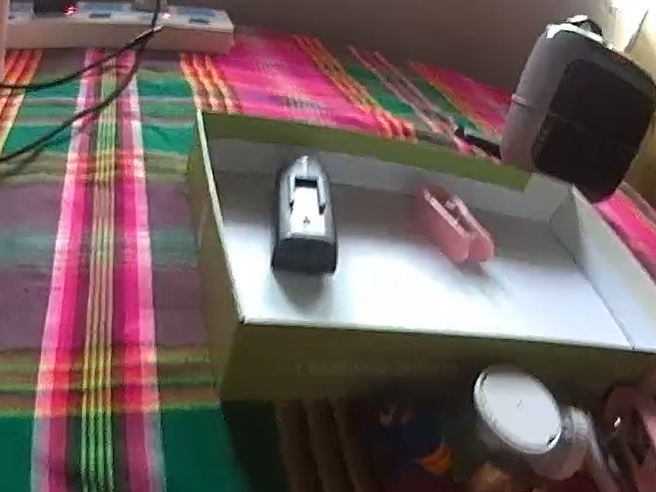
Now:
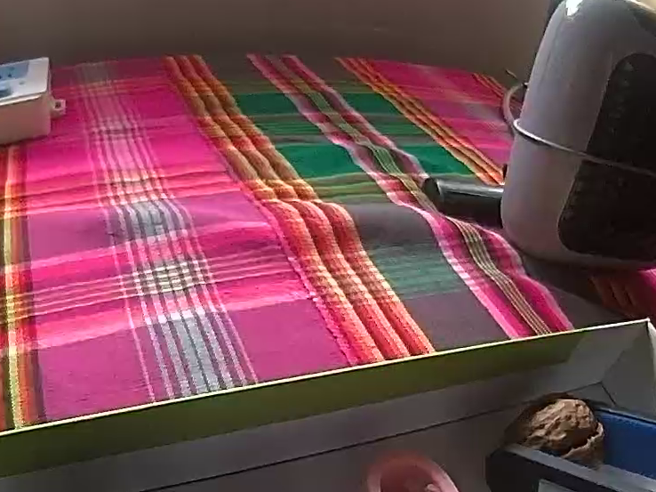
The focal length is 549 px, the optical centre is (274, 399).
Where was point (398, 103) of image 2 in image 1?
[446, 94]
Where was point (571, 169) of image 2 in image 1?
[539, 120]
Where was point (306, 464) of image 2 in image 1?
[388, 195]
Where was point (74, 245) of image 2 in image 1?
[262, 102]
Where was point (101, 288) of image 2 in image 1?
hidden
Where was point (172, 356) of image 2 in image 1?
hidden
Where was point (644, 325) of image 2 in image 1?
[570, 190]
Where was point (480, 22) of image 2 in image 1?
[517, 57]
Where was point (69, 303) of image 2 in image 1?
hidden
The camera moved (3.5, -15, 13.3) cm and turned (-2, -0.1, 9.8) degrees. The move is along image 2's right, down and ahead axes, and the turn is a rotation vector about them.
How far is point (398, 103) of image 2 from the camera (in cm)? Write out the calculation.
In image 1: (446, 94)
Lens distortion: too large to triangulate
Depth by eye ≈ 33.9 cm
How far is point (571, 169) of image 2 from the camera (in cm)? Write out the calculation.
In image 1: (539, 120)
Lens distortion: too large to triangulate
Depth by eye ≈ 18.6 cm
